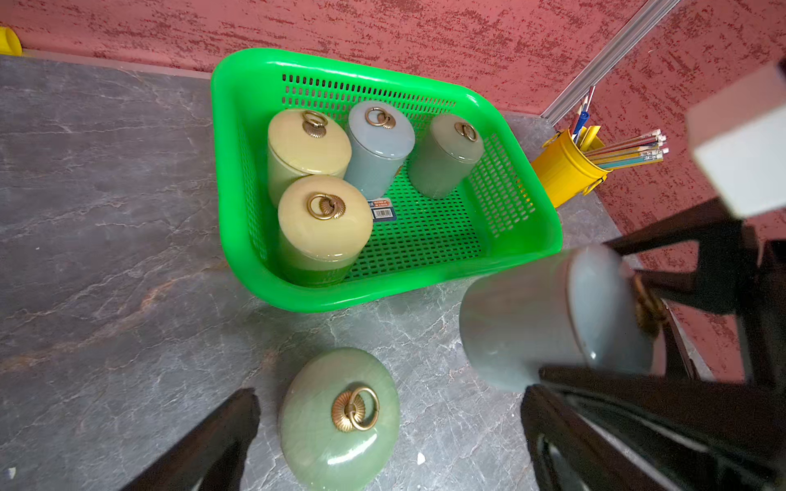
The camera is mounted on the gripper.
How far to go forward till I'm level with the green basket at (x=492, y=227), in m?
0.321 meters.

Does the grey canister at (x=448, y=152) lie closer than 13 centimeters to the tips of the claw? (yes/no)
No.

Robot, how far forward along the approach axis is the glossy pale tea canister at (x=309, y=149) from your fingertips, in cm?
19.9 centimeters.

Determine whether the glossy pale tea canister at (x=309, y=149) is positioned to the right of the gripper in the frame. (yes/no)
No.

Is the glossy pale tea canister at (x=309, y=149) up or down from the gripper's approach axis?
Up.

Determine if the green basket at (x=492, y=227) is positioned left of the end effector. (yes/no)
No.

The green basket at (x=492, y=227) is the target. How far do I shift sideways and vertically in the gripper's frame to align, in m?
Right by 0.156 meters, then down by 0.081 meters.

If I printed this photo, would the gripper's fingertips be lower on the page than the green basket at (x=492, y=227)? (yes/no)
Yes.

